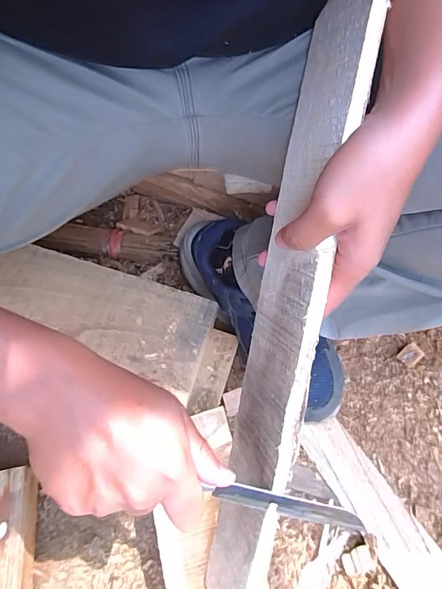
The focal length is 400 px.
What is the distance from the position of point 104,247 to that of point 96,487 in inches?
14.78

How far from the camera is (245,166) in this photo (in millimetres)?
391

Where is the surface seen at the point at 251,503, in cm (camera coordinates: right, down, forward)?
(2.5, 14.6, 29.7)

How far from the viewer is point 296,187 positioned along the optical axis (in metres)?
0.295

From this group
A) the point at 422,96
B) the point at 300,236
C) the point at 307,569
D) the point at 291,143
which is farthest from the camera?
the point at 307,569

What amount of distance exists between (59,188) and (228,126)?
15.4 cm

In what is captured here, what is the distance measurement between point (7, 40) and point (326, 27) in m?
0.235

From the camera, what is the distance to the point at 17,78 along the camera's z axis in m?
0.301

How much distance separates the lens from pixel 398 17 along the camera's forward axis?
0.224 metres

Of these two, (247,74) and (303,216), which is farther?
(247,74)

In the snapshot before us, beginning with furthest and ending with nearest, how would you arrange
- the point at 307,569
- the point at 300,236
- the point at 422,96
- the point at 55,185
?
the point at 307,569 → the point at 55,185 → the point at 300,236 → the point at 422,96

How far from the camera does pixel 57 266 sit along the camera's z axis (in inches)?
18.48

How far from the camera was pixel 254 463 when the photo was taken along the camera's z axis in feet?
1.059

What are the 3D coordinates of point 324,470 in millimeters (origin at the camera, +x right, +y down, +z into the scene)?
(122, 195, 464)

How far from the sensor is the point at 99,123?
338 millimetres

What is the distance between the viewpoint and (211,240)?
48.2cm

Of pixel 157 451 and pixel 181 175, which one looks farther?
pixel 181 175

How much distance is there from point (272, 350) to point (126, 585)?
0.327 metres

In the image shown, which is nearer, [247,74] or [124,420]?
[124,420]

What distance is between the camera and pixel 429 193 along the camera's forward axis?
0.839ft

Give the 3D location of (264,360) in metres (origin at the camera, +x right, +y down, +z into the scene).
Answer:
(0.037, 0.049, 0.320)

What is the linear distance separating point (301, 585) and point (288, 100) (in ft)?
1.494

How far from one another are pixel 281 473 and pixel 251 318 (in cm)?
19.7
